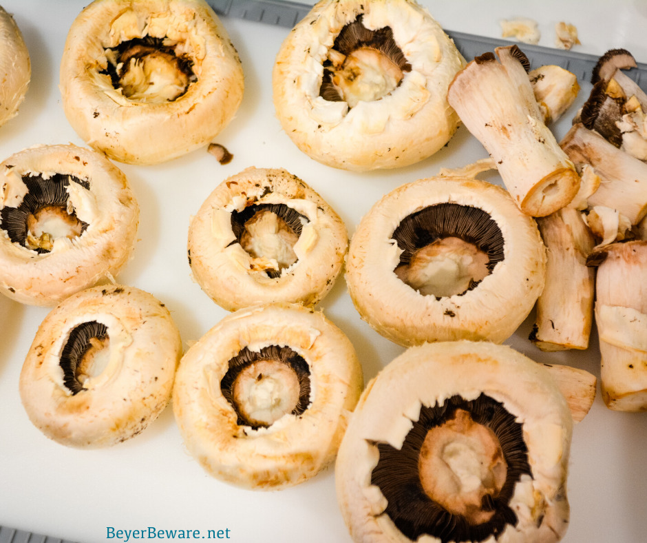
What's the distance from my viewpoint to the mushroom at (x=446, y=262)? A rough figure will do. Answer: 223 mm
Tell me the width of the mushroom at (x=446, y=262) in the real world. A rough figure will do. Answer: 54 mm
